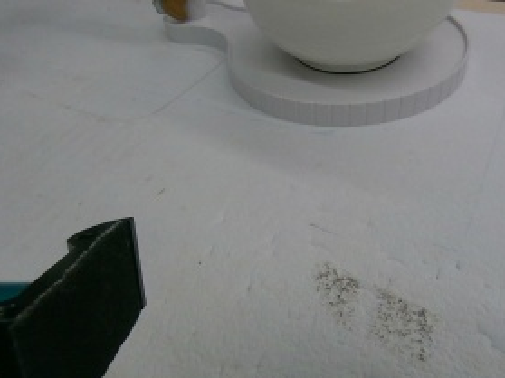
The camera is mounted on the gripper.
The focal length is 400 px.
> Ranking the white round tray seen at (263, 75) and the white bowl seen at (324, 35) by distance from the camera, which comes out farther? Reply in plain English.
The white round tray is farther.
